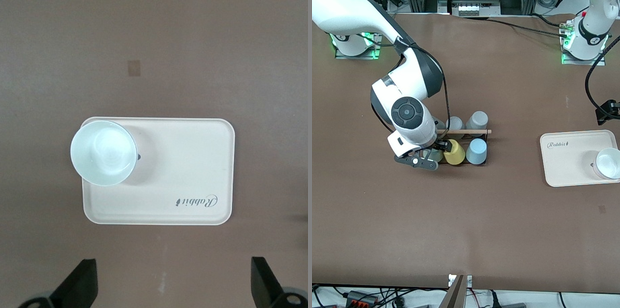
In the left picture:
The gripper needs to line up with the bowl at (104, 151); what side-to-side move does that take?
left by 0.161 m
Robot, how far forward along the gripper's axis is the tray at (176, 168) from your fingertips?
0.371 m
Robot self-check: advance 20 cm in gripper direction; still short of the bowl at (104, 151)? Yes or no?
yes
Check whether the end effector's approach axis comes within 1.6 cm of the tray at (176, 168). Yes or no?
no
